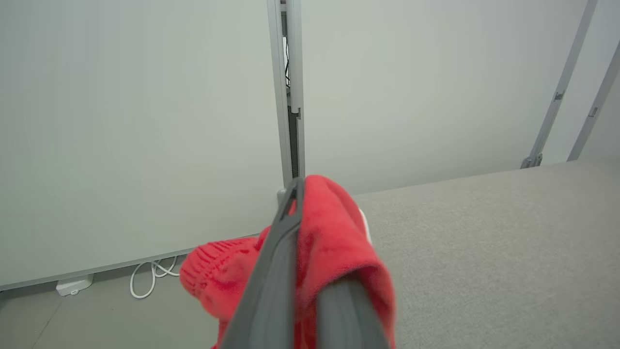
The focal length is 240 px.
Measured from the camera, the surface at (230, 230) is 79 centimeters away.
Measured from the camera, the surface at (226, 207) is 75 centimeters away.
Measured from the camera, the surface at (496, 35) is 72 centimeters away.
